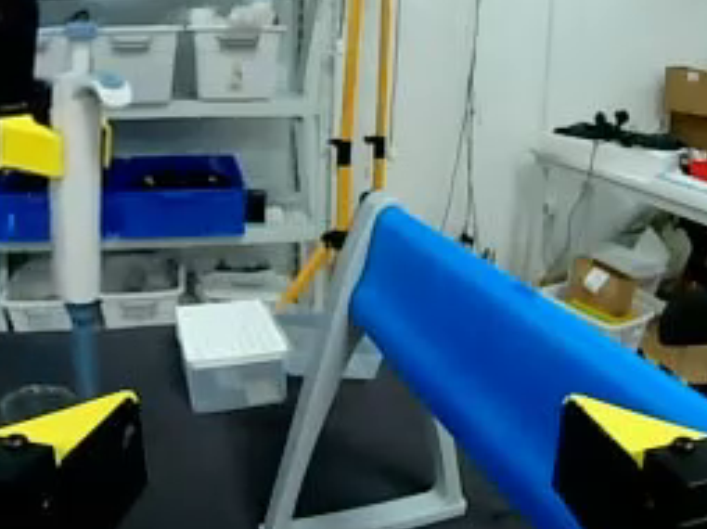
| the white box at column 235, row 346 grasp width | 10.3 centimetres |
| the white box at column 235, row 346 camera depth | 57.3 centimetres |
